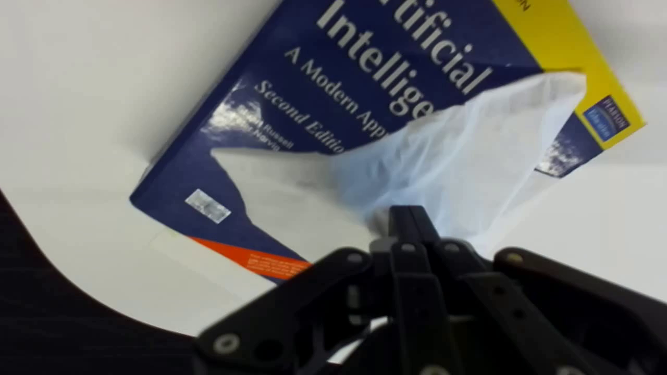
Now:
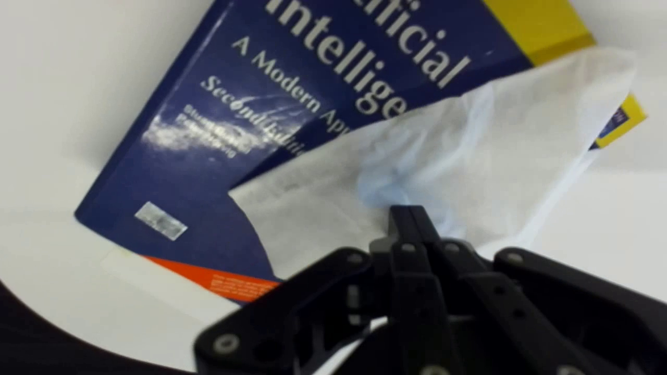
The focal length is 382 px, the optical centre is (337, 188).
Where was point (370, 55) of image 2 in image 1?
[405, 65]
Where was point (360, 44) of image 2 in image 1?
[397, 55]
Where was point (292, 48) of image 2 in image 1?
[337, 58]
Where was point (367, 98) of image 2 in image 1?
[399, 101]
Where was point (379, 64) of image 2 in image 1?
[412, 73]
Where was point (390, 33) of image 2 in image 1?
[423, 46]
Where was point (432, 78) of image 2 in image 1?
[458, 85]
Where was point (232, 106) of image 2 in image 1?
[280, 107]
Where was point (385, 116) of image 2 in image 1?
[414, 118]
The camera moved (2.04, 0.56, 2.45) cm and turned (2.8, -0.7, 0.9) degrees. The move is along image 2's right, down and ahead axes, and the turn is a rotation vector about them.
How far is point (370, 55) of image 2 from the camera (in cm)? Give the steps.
Match in image 1: (405, 65)
Lens distortion: small
Without the rotation = (405, 65) rotated by (-2.8, 0.7, -0.9) degrees = (407, 84)
Shift in x = 407 - 370 = 37 px
Pixels from centre = 407 - 337 = 70 px
Depth = (focal length * move right - pixels from centre * move ahead) / shift = (382 * 2.04 - 70 * 2.45) / 37 = (779.28 - 171.5) / 37 = 607.78 / 37 = 16.4 cm
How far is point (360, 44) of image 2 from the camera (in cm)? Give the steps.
Match in image 1: (397, 55)
Lens distortion: small
Without the rotation = (397, 55) rotated by (-2.8, 0.7, -0.9) degrees = (399, 74)
Shift in x = 399 - 360 = 39 px
Pixels from centre = 399 - 337 = 62 px
Depth = (focal length * move right - pixels from centre * move ahead) / shift = (382 * 2.04 - 62 * 2.45) / 39 = (779.28 - 151.9) / 39 = 627.38 / 39 = 16.1 cm
